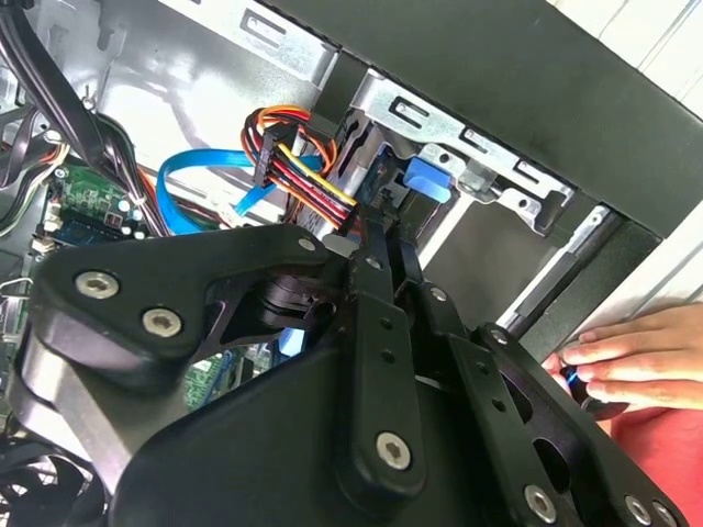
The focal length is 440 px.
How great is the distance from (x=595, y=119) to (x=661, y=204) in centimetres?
4.3

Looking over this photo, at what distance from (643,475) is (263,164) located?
0.133 m

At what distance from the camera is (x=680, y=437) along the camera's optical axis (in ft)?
1.784

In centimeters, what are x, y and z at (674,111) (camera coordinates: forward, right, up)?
(13.1, 9.9, 4.6)

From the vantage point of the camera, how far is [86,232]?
29.3 centimetres

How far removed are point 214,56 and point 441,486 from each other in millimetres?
278

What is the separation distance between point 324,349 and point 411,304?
0.048m

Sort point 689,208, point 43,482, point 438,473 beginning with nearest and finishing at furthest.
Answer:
point 438,473, point 689,208, point 43,482

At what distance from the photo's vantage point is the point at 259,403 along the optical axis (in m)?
0.070

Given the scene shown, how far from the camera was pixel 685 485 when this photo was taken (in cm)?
52.9

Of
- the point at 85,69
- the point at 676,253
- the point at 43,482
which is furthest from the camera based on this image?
the point at 676,253

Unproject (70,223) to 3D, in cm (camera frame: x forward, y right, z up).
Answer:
(29.2, -18.8, 2.6)

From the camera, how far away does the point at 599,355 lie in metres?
0.386

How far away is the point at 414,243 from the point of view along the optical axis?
0.522ft

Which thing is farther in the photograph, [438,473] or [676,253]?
[676,253]

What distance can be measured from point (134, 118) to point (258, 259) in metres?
0.245

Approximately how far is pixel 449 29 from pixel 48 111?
14.8 cm

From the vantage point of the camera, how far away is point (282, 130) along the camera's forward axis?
0.152 m

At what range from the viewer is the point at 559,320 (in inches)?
6.69

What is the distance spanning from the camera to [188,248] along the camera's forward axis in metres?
0.088

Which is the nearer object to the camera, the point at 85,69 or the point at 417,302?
the point at 417,302

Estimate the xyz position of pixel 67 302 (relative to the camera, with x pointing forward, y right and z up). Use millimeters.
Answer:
(64, -42, -6)

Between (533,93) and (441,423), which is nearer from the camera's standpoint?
(441,423)
